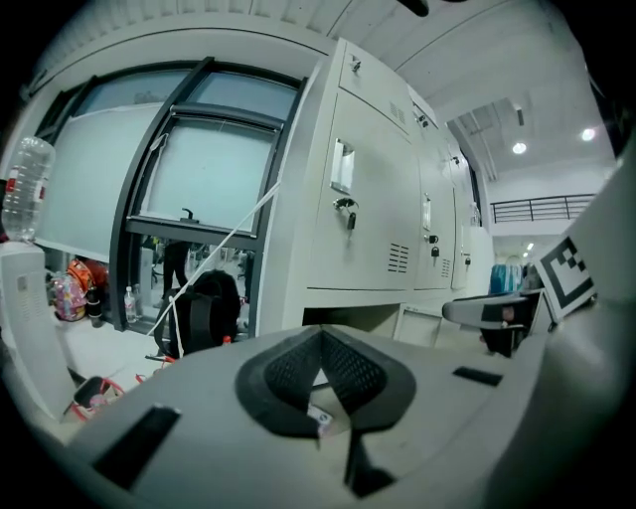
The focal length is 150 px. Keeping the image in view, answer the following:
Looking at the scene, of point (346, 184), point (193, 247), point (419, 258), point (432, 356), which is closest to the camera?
point (432, 356)

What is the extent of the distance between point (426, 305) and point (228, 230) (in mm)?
968

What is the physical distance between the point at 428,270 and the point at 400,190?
0.241 meters

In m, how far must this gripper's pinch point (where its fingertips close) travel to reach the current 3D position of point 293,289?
0.113

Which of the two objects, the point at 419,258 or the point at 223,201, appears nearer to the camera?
the point at 419,258

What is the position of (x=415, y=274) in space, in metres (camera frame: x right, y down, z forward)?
(0.249, 0.057, 0.342)

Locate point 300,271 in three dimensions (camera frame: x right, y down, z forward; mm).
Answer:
(-26, 28, 219)

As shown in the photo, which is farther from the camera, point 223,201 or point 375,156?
point 223,201

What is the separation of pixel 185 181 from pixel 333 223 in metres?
1.028

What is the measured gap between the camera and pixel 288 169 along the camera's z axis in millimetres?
459

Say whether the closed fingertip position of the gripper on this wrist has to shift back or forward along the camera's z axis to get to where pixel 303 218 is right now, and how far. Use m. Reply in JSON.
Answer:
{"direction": "forward", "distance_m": 0.109}

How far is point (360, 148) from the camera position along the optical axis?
0.862 ft

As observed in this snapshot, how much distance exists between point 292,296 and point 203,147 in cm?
115.0

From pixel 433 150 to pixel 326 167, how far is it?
51.1 centimetres

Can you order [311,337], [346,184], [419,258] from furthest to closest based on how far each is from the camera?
[419,258]
[346,184]
[311,337]

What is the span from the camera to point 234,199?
810mm

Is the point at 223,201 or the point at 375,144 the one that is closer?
the point at 375,144

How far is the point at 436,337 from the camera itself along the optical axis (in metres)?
0.256

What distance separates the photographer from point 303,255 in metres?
0.220

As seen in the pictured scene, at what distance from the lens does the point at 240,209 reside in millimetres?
828

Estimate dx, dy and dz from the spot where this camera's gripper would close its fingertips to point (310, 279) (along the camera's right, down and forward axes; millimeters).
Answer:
(-19, -12, 116)

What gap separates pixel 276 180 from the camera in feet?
2.821

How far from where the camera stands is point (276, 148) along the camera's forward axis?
2.827 feet

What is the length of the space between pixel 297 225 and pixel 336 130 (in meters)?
0.205

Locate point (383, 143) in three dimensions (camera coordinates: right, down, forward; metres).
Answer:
(0.153, -0.257, 0.291)

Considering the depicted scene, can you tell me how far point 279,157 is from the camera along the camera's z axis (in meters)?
0.868

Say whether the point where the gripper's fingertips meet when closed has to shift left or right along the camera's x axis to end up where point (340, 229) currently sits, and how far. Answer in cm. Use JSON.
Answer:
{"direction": "right", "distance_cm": 2.9}
